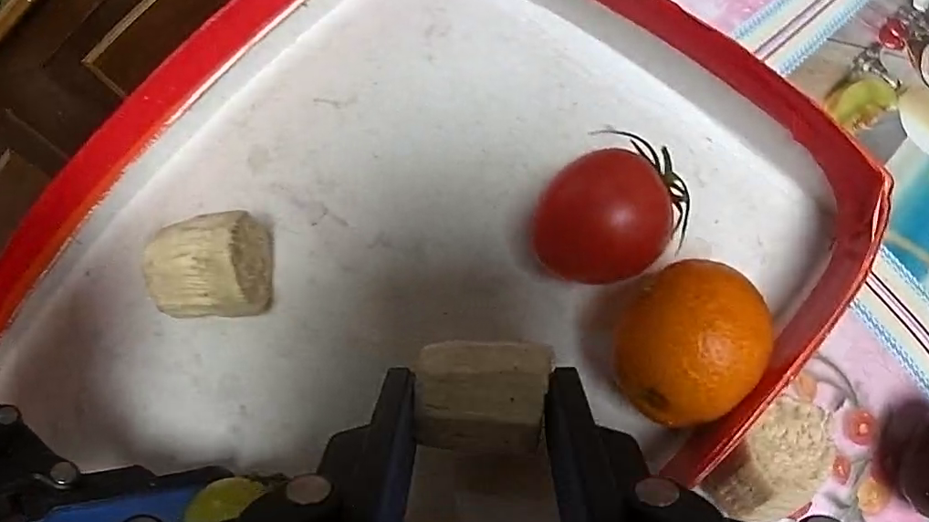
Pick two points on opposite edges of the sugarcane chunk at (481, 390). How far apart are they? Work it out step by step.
True size: about 2.3 cm
Opposite edges: (480, 453), (482, 342)
Size in the image = sqrt((482 - 480)^2 + (453 - 342)^2) = 111 px
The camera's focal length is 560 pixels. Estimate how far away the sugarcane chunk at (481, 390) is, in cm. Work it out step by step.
Distance from the camera = focal length * true size / size in the image = 560 * 2.3 / 111 = 11.6 cm
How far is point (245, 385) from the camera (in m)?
0.14
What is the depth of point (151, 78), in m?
0.17
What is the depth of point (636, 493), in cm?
7.7
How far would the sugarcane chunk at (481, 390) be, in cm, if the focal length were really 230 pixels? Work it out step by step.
Distance from the camera = focal length * true size / size in the image = 230 * 2.3 / 111 = 4.8 cm
